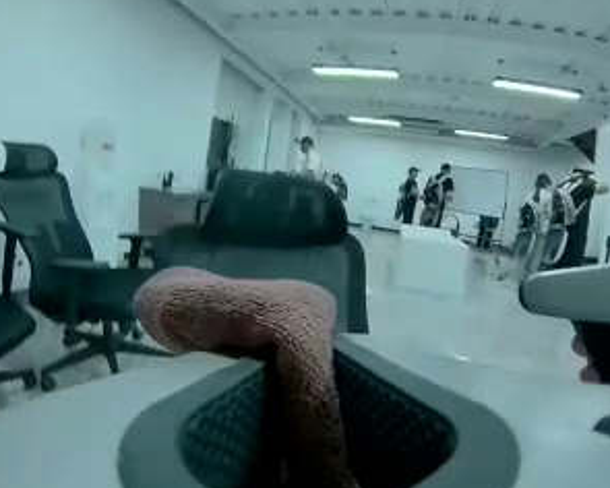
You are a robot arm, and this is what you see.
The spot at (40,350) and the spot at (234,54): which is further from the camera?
the spot at (234,54)
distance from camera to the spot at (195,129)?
3.54 meters
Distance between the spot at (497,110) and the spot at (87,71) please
5.71 meters
